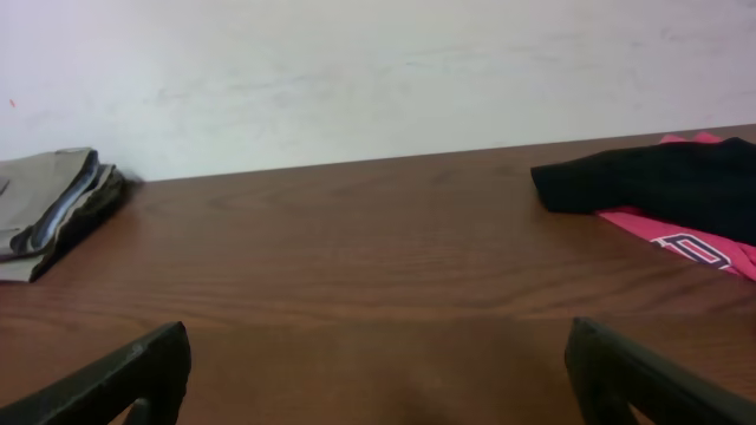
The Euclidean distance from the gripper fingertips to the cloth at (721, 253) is 36 cm.
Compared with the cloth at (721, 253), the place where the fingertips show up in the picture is lower.
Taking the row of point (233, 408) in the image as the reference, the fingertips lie above it.
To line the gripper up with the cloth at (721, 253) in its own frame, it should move 29 cm to the right and 9 cm down.
